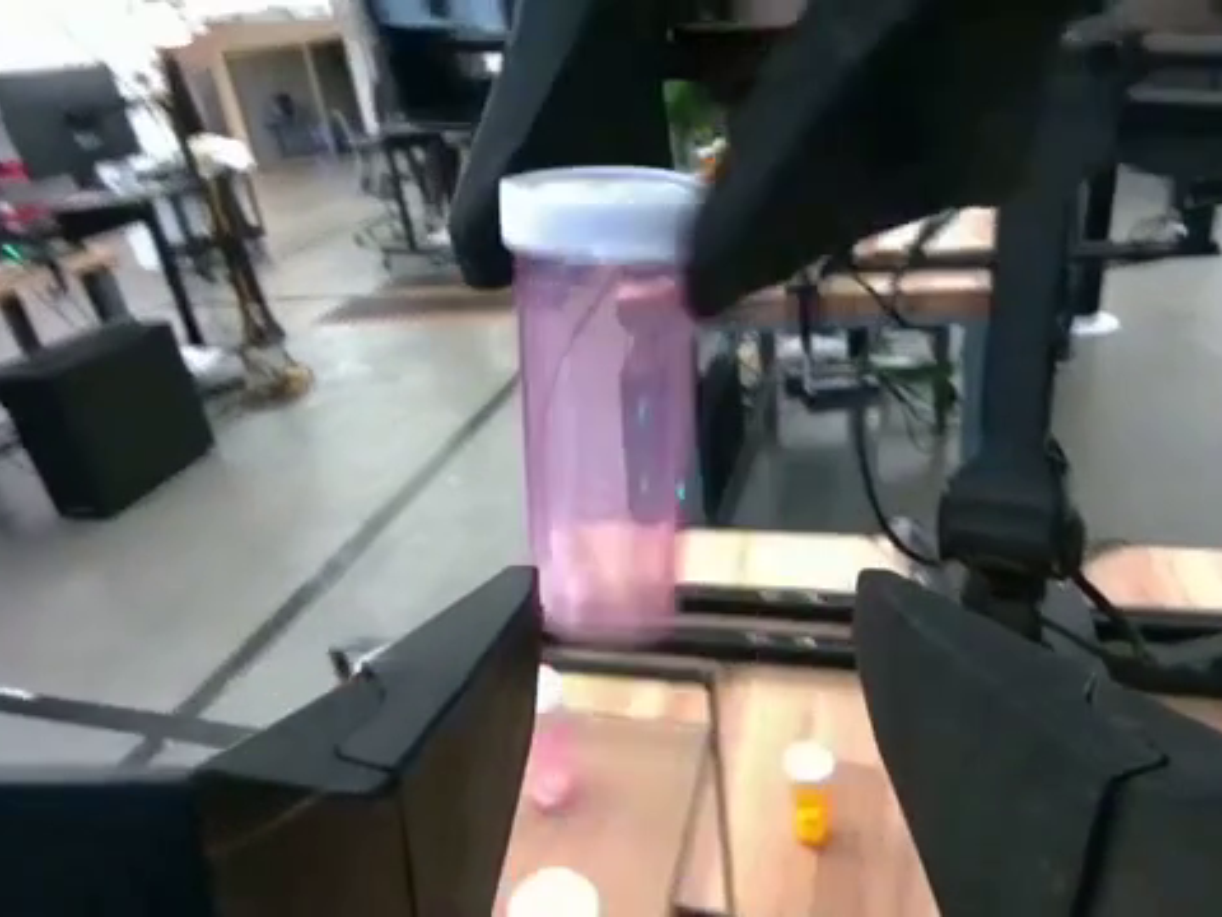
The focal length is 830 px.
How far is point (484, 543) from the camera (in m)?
2.403
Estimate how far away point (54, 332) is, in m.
3.255
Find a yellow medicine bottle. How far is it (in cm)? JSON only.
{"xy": [805, 760], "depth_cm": 47.8}
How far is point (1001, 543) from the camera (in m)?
0.533
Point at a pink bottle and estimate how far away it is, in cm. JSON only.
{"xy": [596, 220], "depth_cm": 10.3}
